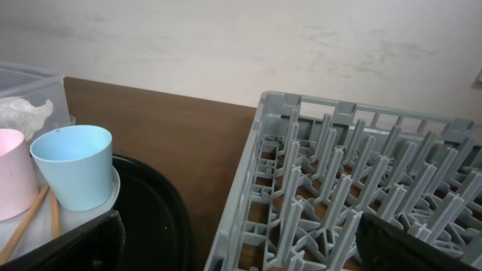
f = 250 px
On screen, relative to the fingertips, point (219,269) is lower.
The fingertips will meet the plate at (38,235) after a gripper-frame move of 0.220 metres to the left, 0.139 metres down and 0.121 metres forward.
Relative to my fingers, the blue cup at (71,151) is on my left.
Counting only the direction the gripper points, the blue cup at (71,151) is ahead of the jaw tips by 0.182 metres.
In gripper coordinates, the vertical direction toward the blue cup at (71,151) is down.
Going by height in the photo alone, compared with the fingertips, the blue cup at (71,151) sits higher.
